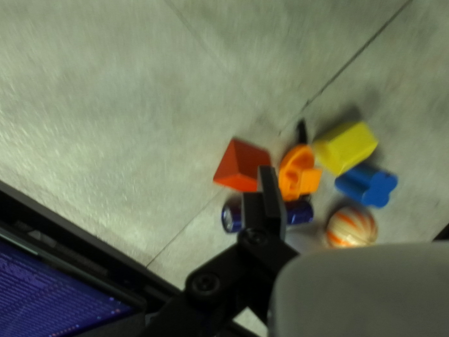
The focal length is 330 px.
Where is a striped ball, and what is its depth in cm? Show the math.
Pixel: (352, 227)
Endpoints: (325, 228), (377, 225)
Span in pixels = √((377 − 325)² + (228 − 225)²) = 52 px
True span ≈ 5.0 cm
Distance from the camera = focal length × true span ÷ span in pixels = 330 × 5.0 ÷ 52 = 31.7 cm
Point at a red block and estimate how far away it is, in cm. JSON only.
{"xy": [238, 163], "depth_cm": 26.6}
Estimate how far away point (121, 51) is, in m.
0.230
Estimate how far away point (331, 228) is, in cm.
34.3
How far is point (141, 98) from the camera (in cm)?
24.5
